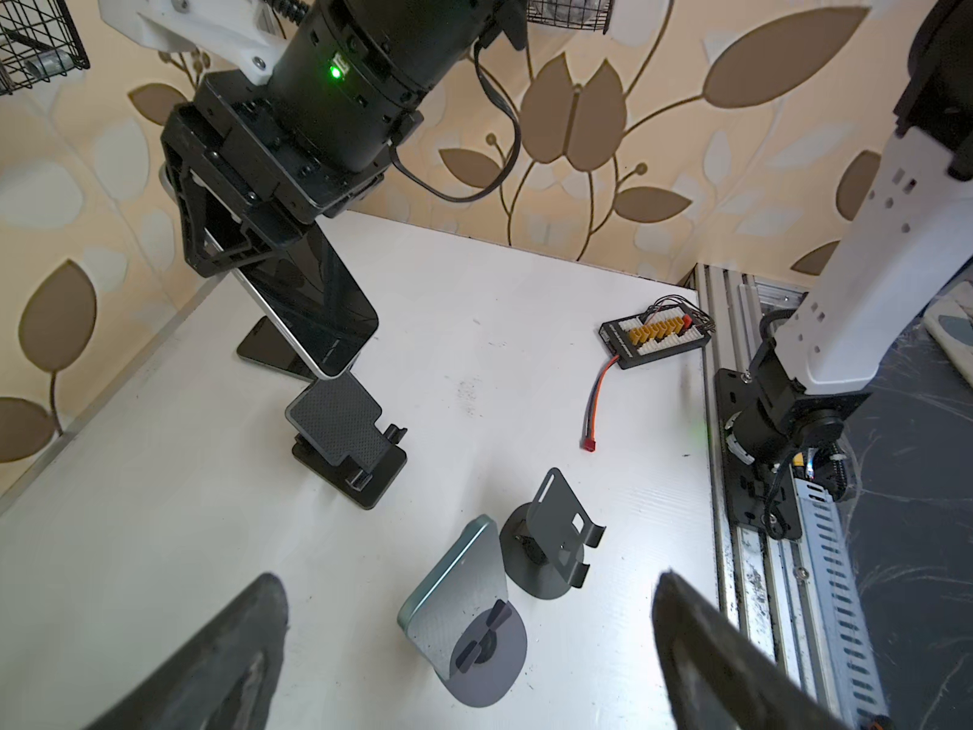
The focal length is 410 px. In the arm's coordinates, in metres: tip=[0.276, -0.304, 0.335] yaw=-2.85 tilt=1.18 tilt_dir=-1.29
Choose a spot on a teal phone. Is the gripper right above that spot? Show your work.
Teal phone: pixel (458, 587)
Spot straight below the gripper: (462, 693)
Gap right in the picture ≈ -0.004 m
Gap up in the picture ≈ 0.037 m
Picture right, in the arm's axes = (cos(yaw), sin(yaw)) = (cos(-2.85), sin(-2.85)) = (-0.958, -0.287)
Picture up, in the arm's axes = (-sin(yaw), cos(yaw)) = (0.287, -0.958)
Move = gap right * picture right + gap up * picture up = -0.004 * (-0.958, -0.287) + 0.037 * (0.287, -0.958) = (0.014, -0.034) m
New position = tip + move = (0.276, -0.304) + (0.014, -0.034) = (0.290, -0.338) m
Length of the move = sqrt(0.014^2 + (-0.034)^2) = 0.037 m
Lined up (within 0.02 m)? 0.037 >= 0.02, so no
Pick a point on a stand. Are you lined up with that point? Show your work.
Stand: pixel (346, 438)
Spot straight below the gripper: (462, 693)
Gap right in the picture ≈ -0.110 m
Gap up in the picture ≈ 0.171 m
Picture right, in the arm's axes = (cos(yaw), sin(yaw)) = (cos(-2.85), sin(-2.85)) = (-0.958, -0.287)
Picture up, in the arm's axes = (-sin(yaw), cos(yaw)) = (0.287, -0.958)
Move = gap right * picture right + gap up * picture up = -0.110 * (-0.958, -0.287) + 0.171 * (0.287, -0.958) = (0.154, -0.132) m
New position = tip + move = (0.276, -0.304) + (0.154, -0.132) = (0.430, -0.436) m
Length of the move = sqrt(0.154^2 + (-0.132)^2) = 0.203 m
Lined up (within 0.02 m)? 0.203 >= 0.02, so no
